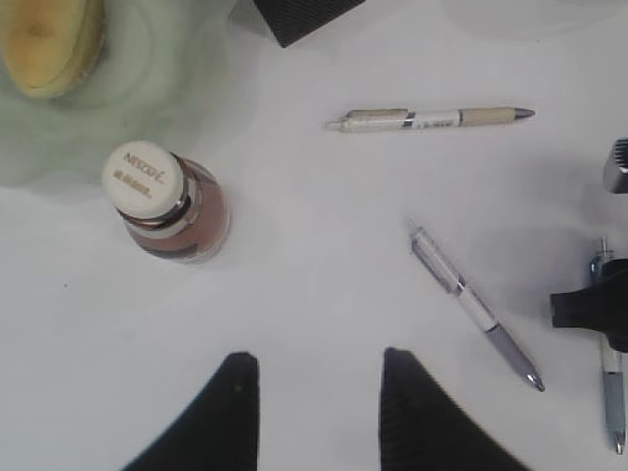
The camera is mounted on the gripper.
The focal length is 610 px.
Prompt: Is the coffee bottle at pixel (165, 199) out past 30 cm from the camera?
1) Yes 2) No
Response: 2)

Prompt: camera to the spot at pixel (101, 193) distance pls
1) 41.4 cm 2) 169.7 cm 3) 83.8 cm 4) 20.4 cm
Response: 1)

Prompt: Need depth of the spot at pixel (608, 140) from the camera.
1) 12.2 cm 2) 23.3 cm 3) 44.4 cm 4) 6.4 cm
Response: 3)

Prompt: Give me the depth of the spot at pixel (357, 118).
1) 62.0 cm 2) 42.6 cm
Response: 2)

